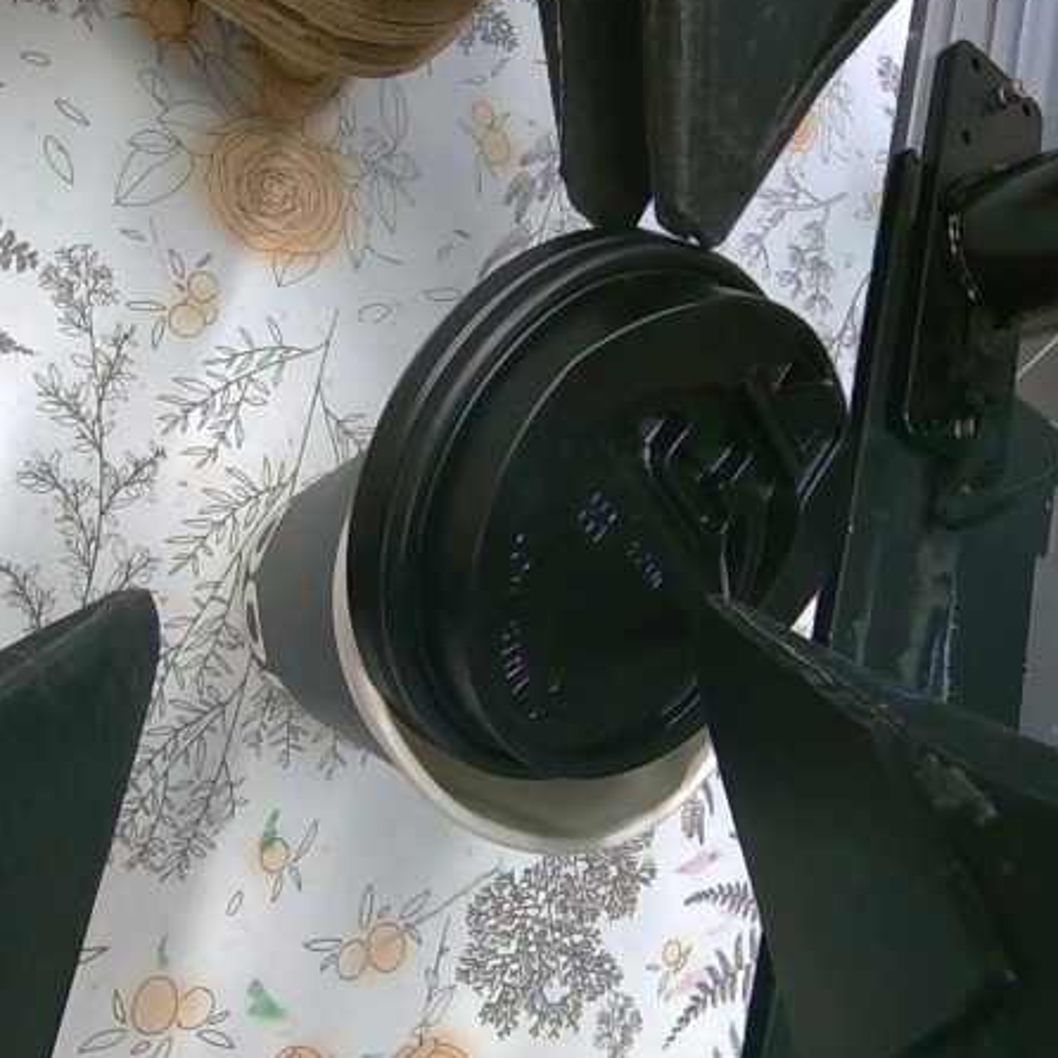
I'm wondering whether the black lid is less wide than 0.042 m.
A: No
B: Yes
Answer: A
